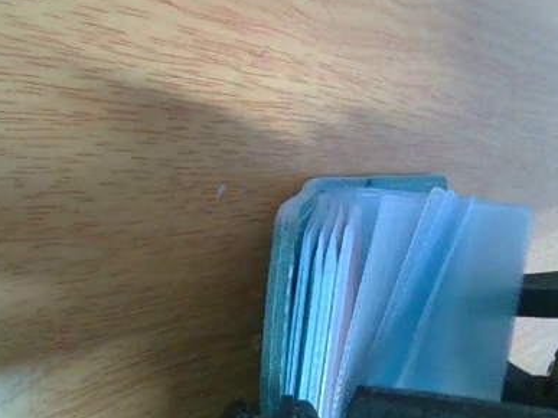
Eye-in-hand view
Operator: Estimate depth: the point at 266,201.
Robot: 0.143 meters
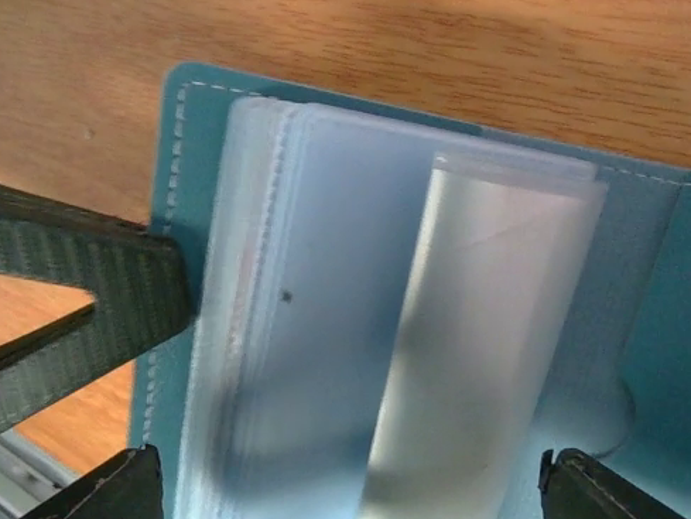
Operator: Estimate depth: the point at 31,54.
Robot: 0.187 meters
